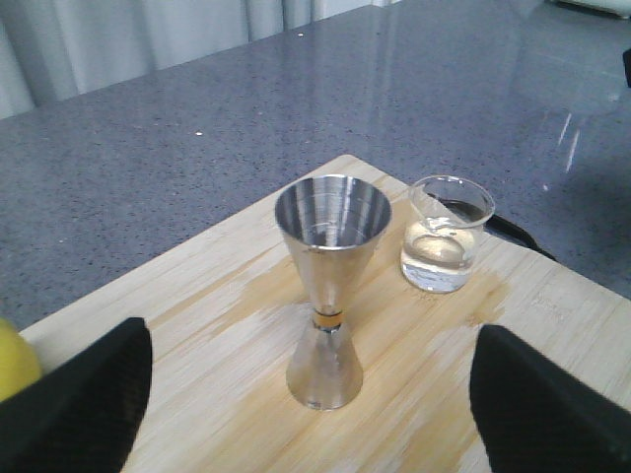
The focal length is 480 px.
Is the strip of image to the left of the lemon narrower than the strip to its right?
yes

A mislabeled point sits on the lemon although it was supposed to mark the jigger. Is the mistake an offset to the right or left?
left

